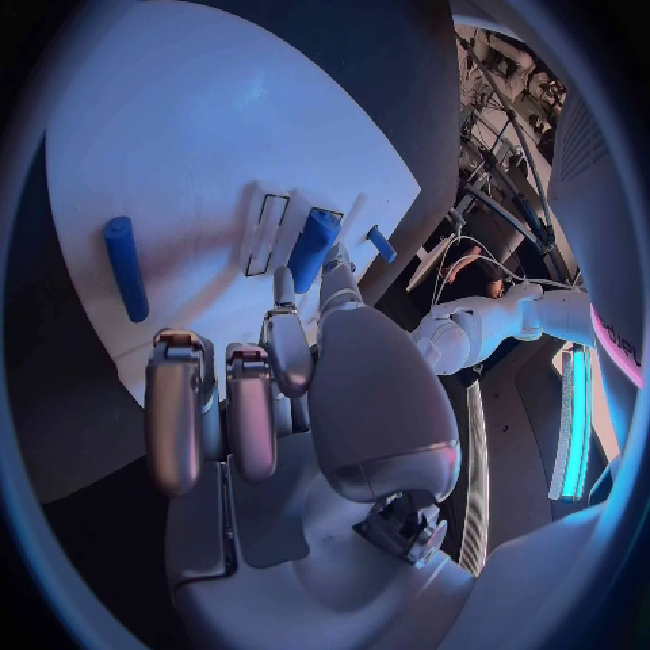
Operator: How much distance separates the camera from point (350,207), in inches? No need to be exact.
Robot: 7 in
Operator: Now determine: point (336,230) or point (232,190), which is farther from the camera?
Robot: point (336,230)
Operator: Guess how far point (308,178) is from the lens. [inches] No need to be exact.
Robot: 5 in
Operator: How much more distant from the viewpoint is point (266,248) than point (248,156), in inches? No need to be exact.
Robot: 2 in
